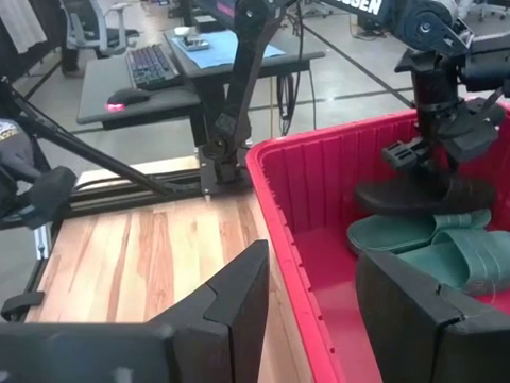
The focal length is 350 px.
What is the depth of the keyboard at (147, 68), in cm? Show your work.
True size ~ 14.0 cm
Opposite edges: (131, 73), (171, 63)
Size in the image = sqrt((171 - 131)**2 + (73 - 63)**2) = 41 px
Distance from the camera = focal length * true size / size in the image = 350 * 14.0 / 41 = 119.5 cm
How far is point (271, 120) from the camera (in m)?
2.578
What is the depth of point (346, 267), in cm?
58.9
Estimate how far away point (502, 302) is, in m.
0.506
